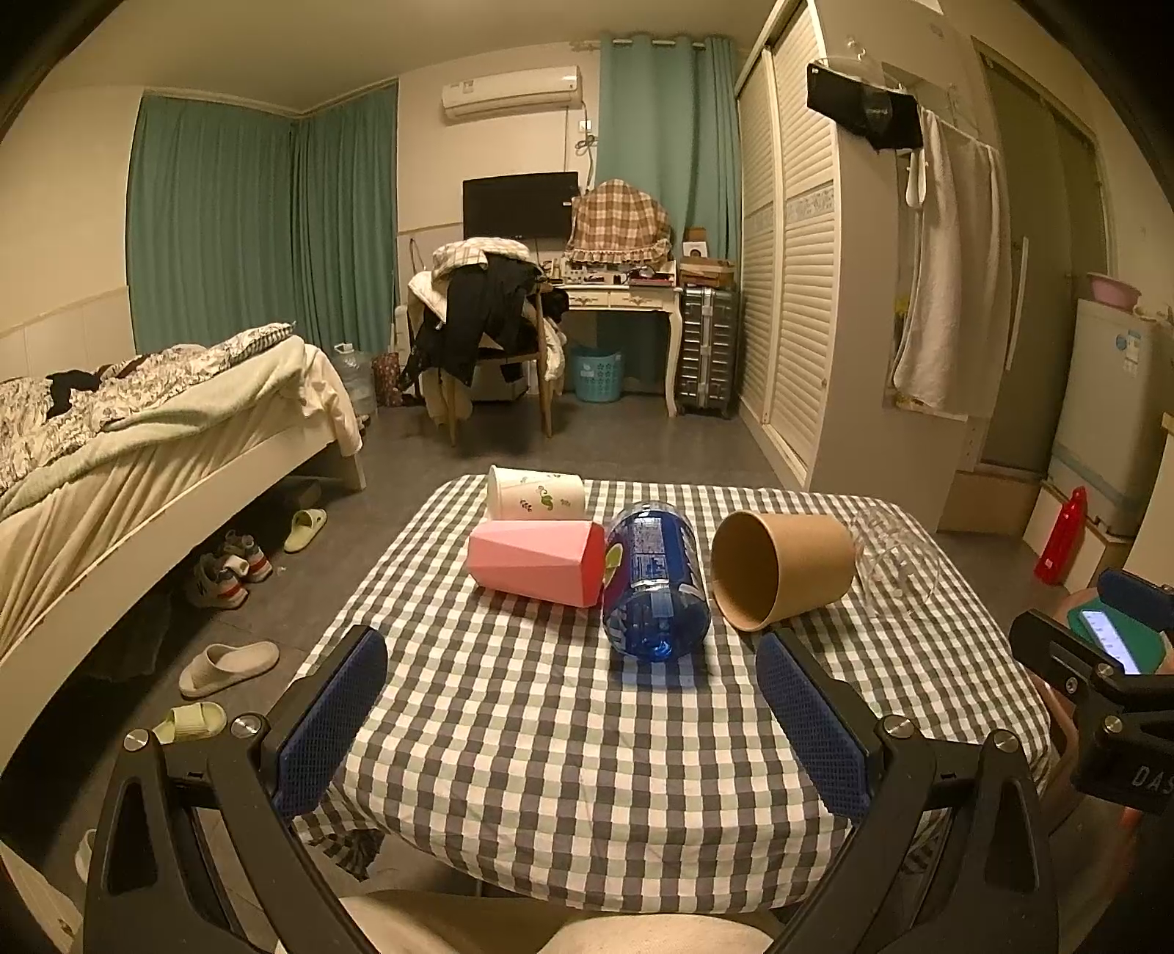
Query: If I tell a helper to swap the brown paper cup at (782, 569) with the pink faceted cup at (534, 562), in which direction would they carry the pink faceted cup at (534, 562) across the image, left or right?
Options: right | left
Result: right
Query: Adding atmospheric haze in post, where far objects fade toward gray, which of the white leaf-print cup at (536, 494) or the brown paper cup at (782, 569) would fade more toward gray?
Options: the white leaf-print cup | the brown paper cup
Result: the white leaf-print cup
Query: Putting the white leaf-print cup at (536, 494) and the brown paper cup at (782, 569) in a lunchbox without changing their sideways order in the image, on which side does the brown paper cup at (782, 569) end up: left or right?
Options: left | right
Result: right
Query: Cutting a taut straight cable from the camera to each object, which object, the blue printed cup at (655, 580) or the white leaf-print cup at (536, 494), gets the longer cable?
Options: the white leaf-print cup | the blue printed cup
Result: the white leaf-print cup
